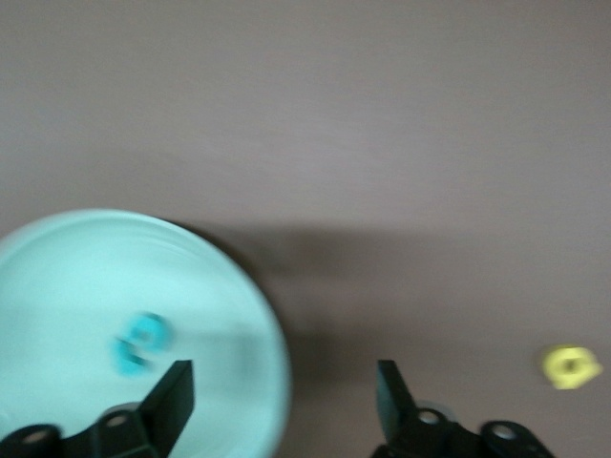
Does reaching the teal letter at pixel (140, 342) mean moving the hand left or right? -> I'm going with left.
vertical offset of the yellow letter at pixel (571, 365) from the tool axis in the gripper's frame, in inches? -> It's 1.1 inches down.
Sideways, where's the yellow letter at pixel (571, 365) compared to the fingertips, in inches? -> Estimate: 7.0 inches right.
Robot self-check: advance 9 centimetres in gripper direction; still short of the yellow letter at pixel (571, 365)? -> No.
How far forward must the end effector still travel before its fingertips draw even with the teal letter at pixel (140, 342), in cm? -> 6.9 centimetres in the pointing direction.
